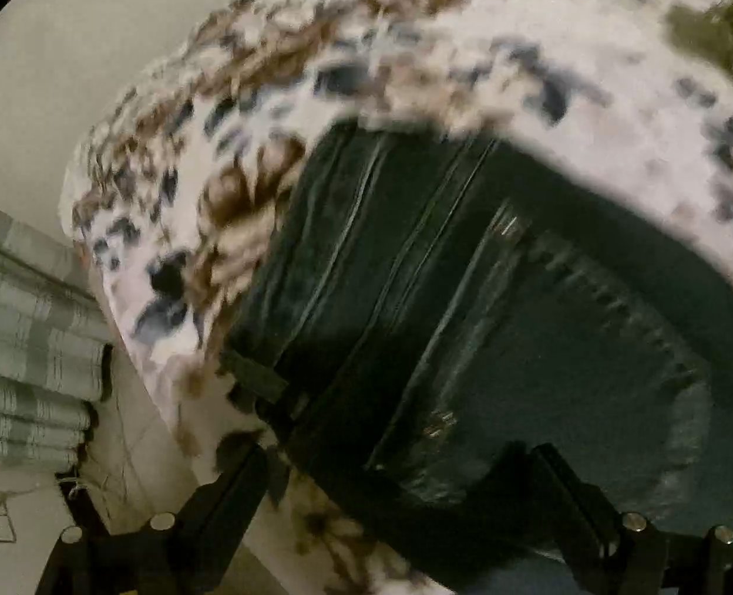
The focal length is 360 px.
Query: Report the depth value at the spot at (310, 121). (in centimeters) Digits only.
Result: 22.3
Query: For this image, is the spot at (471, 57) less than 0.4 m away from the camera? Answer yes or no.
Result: yes
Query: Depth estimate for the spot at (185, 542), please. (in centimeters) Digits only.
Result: 5.7
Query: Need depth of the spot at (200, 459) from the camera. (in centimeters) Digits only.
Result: 18.8
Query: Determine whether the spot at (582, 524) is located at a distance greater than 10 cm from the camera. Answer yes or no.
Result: no
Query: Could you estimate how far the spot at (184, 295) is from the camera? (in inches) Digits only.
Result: 8.7
